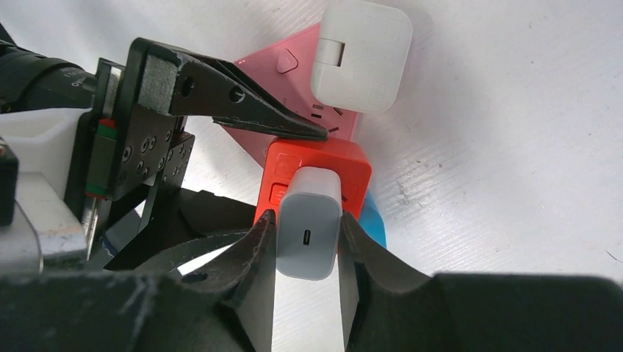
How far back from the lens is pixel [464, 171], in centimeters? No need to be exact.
roughly 25 cm
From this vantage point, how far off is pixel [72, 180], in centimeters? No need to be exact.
roughly 12 cm
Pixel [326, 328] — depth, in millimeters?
roughly 310 mm
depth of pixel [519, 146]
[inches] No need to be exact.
roughly 9 in
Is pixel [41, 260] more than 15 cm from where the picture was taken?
no
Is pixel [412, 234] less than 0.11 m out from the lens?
no
